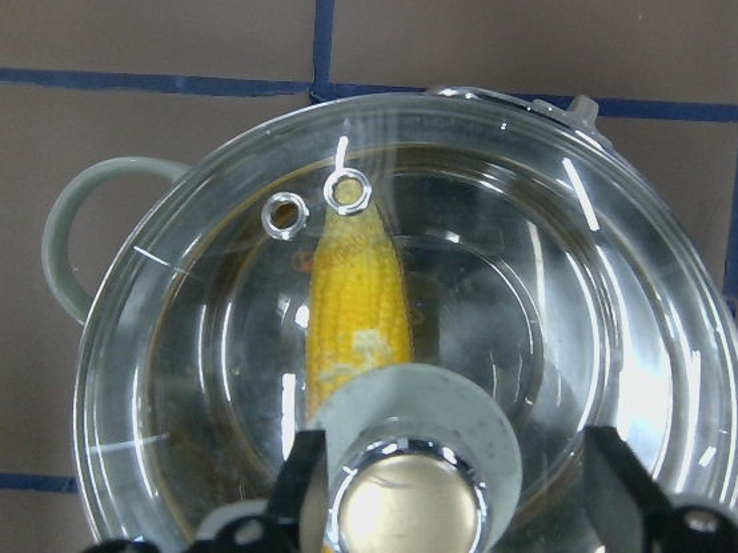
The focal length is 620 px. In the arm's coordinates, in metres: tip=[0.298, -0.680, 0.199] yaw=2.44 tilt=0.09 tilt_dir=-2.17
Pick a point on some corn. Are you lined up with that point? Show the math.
Corn: at (359, 332)
Where the gripper would land: (451, 445)
Error right in the image ~ -0.034 m
Error up in the image ~ 0.014 m
Image right, in the arm's axes = (cos(yaw), sin(yaw)) = (cos(2.44), sin(2.44)) = (-0.764, 0.645)
Image up, in the arm's axes = (-sin(yaw), cos(yaw)) = (-0.645, -0.764)
Move = error right * image right + error up * image up = -0.034 * (-0.764, 0.645) + 0.014 * (-0.645, -0.764) = (0.017, -0.033) m
Target = tip + move = (0.298, -0.680) + (0.017, -0.033) = (0.315, -0.713) m
Distance to move = sqrt(0.017**2 + (-0.033)**2) = 0.037 m
Lined up (within 0.02 m)? 0.037 >= 0.02, so no
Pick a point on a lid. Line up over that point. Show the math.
Lid: at (361, 192)
Where the gripper would land: (451, 445)
Error right in the image ~ -0.030 m
Error up in the image ~ 0.073 m
Image right, in the arm's axes = (cos(yaw), sin(yaw)) = (cos(2.44), sin(2.44)) = (-0.764, 0.645)
Image up, in the arm's axes = (-sin(yaw), cos(yaw)) = (-0.645, -0.764)
Move = error right * image right + error up * image up = -0.030 * (-0.764, 0.645) + 0.073 * (-0.645, -0.764) = (-0.024, -0.075) m
Target = tip + move = (0.298, -0.680) + (-0.024, -0.075) = (0.274, -0.755) m
Distance to move = sqrt((-0.024)**2 + (-0.075)**2) = 0.079 m
Lined up already (within 0.02 m)? 0.079 >= 0.02, so no
